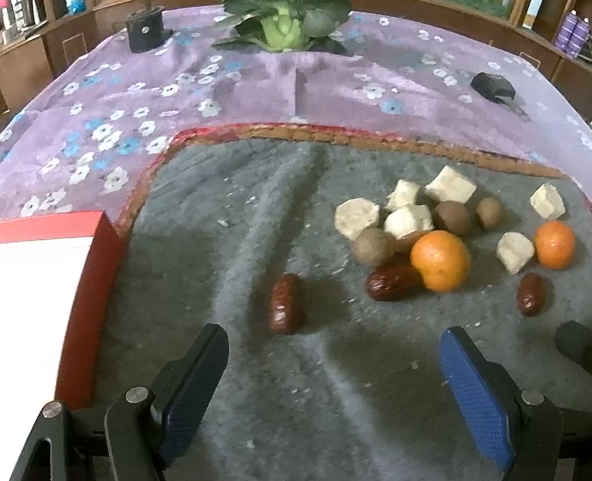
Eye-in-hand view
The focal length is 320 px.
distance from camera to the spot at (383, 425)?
12.3 centimetres.

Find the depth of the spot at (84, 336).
12.1 centimetres.

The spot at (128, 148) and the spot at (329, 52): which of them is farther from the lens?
The spot at (329, 52).

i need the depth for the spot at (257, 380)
13.4 centimetres.

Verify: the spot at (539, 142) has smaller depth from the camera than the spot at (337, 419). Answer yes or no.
No.

